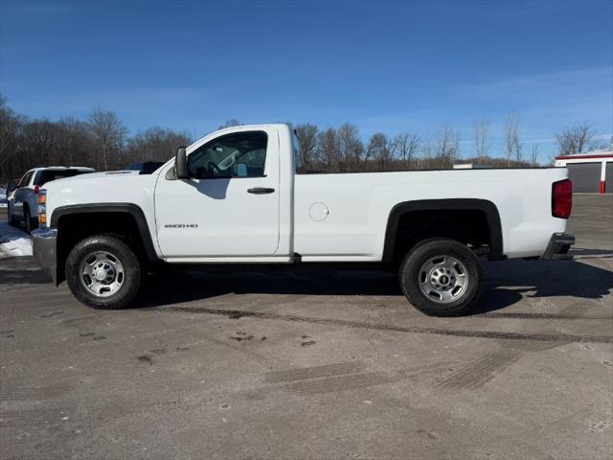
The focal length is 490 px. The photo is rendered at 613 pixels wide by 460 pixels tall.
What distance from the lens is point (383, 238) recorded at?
5.37 m

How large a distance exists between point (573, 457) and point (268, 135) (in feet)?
13.7

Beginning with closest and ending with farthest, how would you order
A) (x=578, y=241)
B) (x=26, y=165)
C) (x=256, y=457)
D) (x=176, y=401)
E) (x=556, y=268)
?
(x=256, y=457), (x=176, y=401), (x=556, y=268), (x=578, y=241), (x=26, y=165)

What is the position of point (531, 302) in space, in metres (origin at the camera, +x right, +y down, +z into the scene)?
(2.84, 0.91, 6.13)

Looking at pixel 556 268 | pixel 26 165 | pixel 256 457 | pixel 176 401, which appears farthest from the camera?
pixel 26 165

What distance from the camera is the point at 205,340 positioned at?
477cm

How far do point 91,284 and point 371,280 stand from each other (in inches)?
153

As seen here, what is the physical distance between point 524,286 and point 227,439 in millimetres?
5399

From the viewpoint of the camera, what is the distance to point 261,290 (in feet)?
22.2

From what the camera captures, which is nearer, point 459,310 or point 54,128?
point 459,310

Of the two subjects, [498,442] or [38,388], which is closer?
[498,442]

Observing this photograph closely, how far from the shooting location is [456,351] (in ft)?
14.6

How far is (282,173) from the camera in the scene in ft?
17.9

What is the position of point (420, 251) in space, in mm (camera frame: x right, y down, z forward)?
(1274, 242, 5445)

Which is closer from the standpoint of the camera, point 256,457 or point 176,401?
point 256,457

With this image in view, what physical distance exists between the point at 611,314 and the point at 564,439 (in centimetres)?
328

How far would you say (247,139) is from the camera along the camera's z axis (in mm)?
5629

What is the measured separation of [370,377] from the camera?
3.91 meters

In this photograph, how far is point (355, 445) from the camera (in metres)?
2.95

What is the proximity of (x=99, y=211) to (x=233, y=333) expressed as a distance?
2.12 m

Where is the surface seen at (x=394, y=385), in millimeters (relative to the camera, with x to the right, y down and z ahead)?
(680, 1207, 3762)

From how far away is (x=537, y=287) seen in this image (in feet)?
22.7

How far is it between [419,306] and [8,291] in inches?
223
